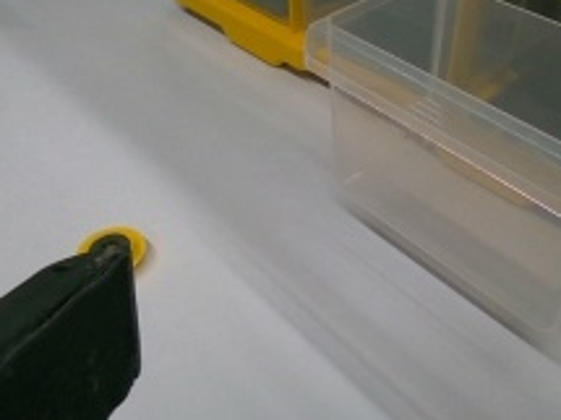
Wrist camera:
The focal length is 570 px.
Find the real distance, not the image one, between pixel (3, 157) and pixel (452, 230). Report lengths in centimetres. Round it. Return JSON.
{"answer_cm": 25}
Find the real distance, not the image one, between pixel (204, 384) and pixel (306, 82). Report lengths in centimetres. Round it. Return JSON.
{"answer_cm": 22}
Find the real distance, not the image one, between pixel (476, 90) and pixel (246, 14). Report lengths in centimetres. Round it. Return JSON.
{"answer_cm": 19}
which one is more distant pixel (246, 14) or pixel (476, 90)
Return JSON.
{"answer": "pixel (246, 14)"}
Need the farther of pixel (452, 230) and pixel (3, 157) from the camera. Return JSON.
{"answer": "pixel (3, 157)"}
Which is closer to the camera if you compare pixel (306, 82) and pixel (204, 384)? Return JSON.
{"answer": "pixel (204, 384)"}
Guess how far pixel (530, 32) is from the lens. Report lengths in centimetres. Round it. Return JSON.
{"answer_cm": 21}
